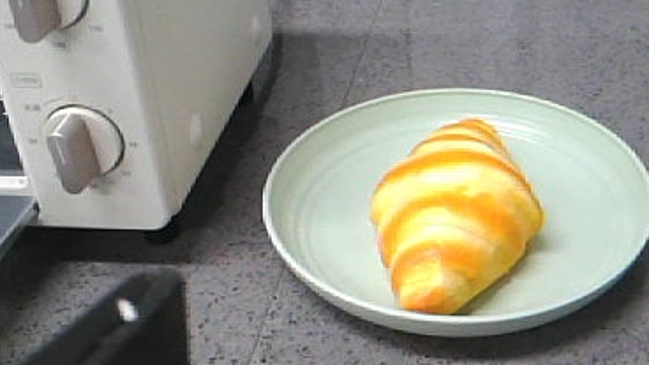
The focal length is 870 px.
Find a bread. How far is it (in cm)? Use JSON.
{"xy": [454, 210], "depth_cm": 39.1}
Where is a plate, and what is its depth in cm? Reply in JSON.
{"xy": [589, 182], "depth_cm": 46.4}
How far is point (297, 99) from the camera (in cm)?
57.7
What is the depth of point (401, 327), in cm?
36.9
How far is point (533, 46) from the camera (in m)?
0.633
